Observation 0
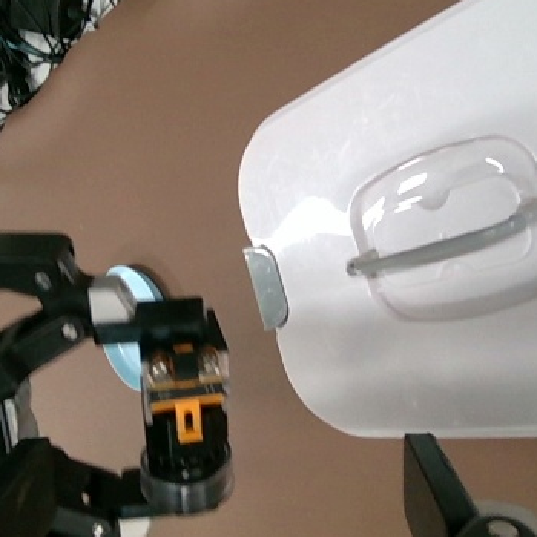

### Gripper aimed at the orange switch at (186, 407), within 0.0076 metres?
no

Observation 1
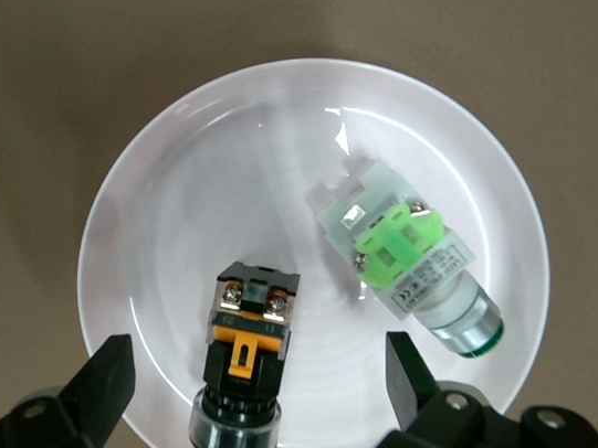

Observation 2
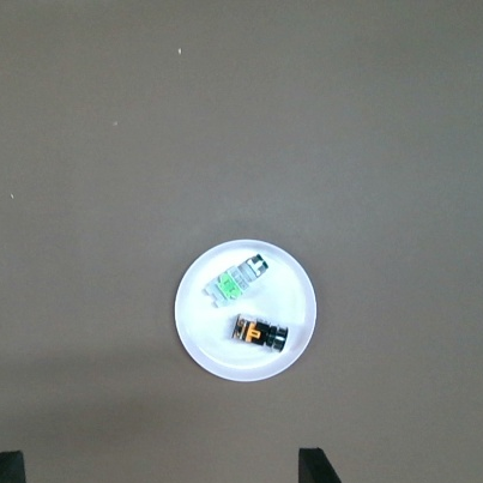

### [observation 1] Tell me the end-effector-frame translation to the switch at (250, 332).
0.002 metres to the left, 0.010 metres up and 0.013 metres back

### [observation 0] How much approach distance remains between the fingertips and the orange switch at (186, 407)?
approximately 0.042 metres

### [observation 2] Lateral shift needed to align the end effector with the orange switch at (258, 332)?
0.097 metres to the right

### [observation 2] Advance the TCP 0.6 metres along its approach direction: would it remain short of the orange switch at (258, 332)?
no

